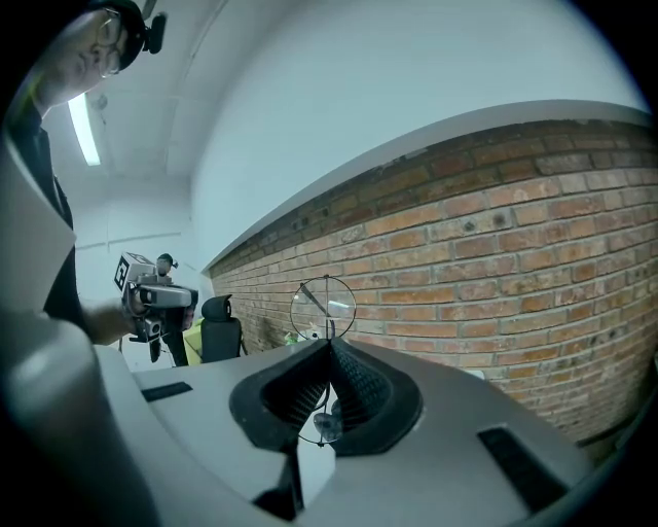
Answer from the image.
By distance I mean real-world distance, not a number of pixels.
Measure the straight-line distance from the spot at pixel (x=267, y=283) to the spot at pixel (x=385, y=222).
0.806m
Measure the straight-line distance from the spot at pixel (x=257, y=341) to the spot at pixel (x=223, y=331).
0.564m
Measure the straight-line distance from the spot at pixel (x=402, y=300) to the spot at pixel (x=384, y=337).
0.166m
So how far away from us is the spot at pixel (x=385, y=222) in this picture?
0.468m
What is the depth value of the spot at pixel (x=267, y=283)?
0.965m
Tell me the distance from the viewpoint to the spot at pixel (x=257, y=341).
1.286m
